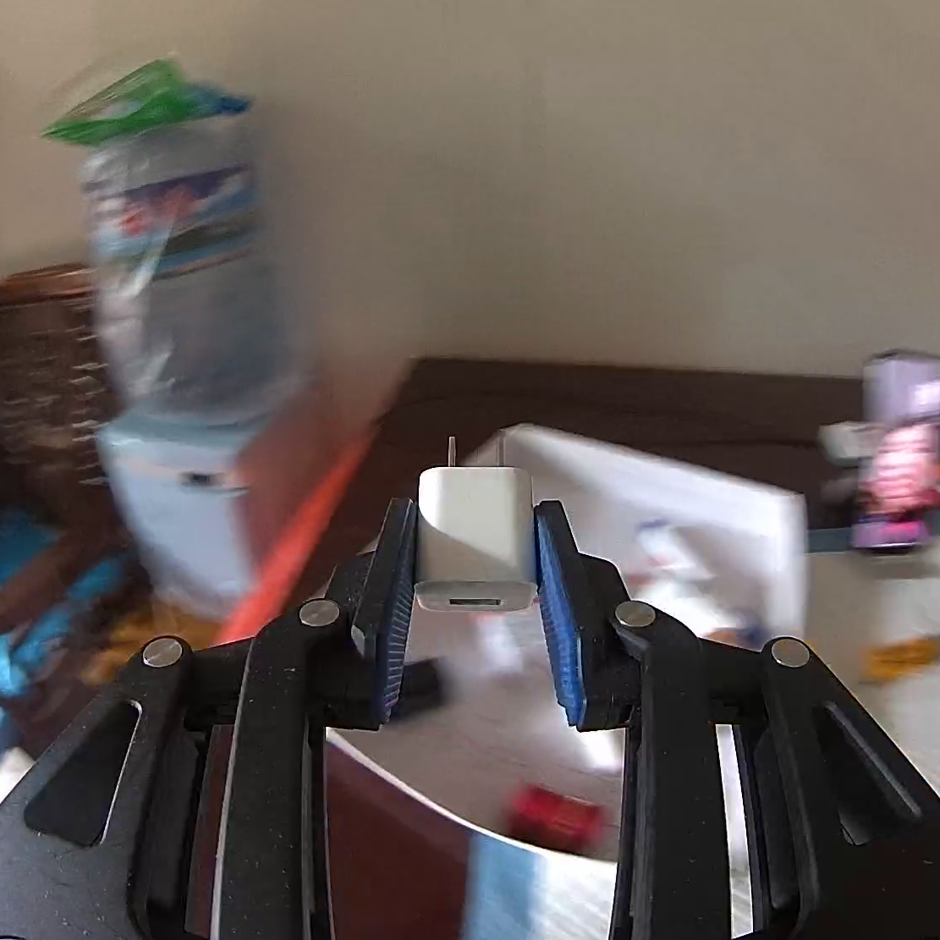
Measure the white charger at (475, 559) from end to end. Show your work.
Real size ≈ 3.3 cm
Edge pixels: (474, 611), (479, 466)
Size in pixels = sqrt((479 - 474)^2 + (611 - 466)^2) = 145 px
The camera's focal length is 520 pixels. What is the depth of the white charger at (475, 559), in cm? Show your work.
Distance = focal length * real size / size in pixels = 520 * 3.3 / 145 = 11.8 cm
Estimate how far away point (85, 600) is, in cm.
62.6
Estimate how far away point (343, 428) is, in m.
0.835
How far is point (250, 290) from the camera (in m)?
0.588
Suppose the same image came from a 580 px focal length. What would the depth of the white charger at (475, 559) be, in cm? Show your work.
Distance = focal length * real size / size in pixels = 580 * 3.3 / 145 = 13.2 cm
